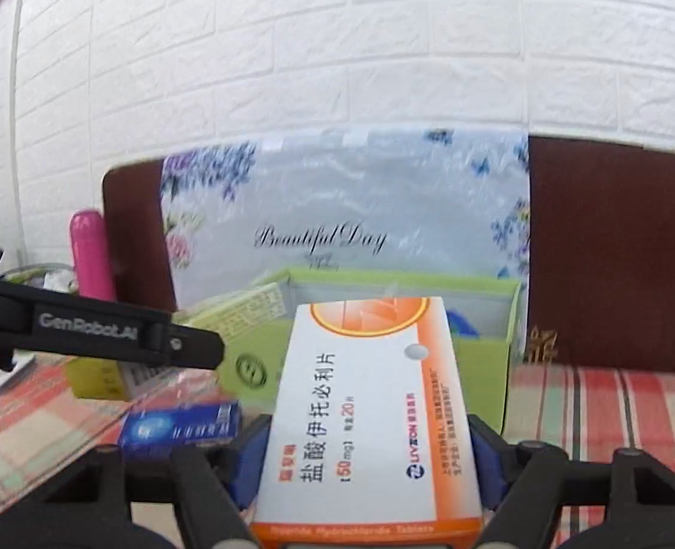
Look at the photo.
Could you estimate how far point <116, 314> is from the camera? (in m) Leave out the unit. 0.13
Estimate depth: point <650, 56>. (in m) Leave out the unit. 0.34
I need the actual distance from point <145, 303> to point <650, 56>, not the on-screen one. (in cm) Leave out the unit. 77
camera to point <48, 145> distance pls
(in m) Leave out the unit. 0.75
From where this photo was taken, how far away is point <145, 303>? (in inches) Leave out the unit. 27
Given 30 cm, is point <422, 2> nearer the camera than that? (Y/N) N.
